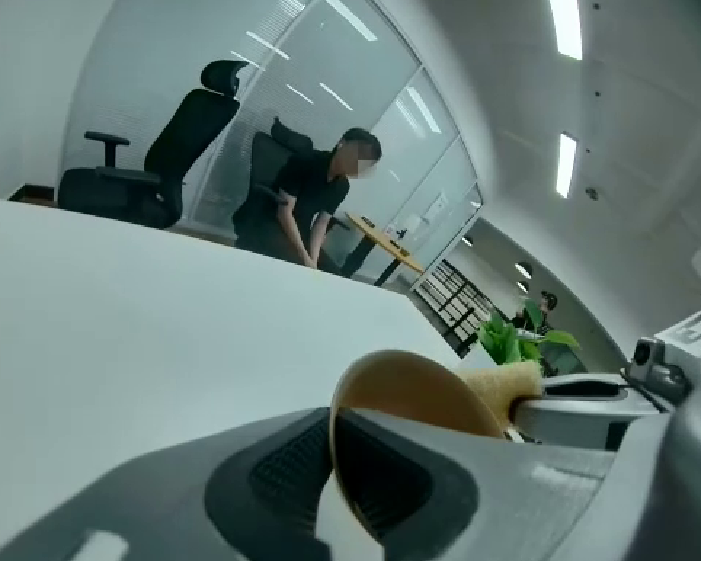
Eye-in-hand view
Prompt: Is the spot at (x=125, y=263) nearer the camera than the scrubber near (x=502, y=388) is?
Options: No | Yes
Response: No

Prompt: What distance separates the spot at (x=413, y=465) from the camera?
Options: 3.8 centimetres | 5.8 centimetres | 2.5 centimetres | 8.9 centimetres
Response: 5.8 centimetres

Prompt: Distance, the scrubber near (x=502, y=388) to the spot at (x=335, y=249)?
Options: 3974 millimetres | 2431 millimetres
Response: 2431 millimetres

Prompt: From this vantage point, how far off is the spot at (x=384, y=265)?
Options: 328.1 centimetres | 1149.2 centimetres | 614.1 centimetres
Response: 328.1 centimetres

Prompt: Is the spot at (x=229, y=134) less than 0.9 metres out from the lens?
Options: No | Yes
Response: No

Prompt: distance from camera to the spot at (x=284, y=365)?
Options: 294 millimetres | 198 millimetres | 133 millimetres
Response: 198 millimetres

